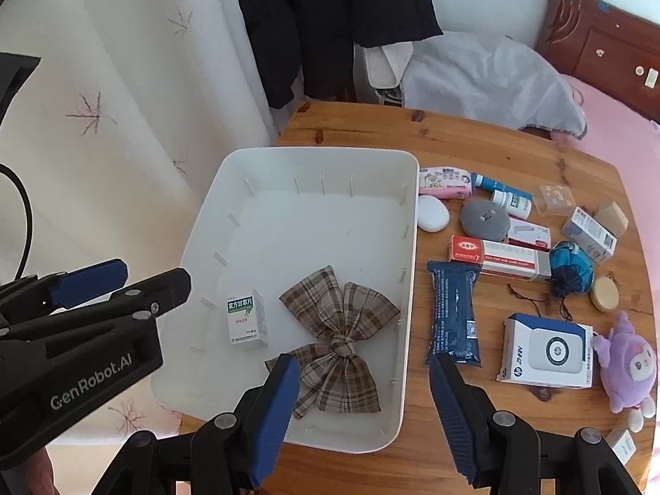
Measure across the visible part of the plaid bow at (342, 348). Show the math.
Real size ≈ 15.1 cm
Edges: (337, 281), (347, 412)
Apparent size = sqrt((347 - 337)^2 + (412 - 281)^2) = 131 px
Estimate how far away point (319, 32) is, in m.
0.491
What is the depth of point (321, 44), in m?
0.524
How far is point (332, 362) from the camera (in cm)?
32.5
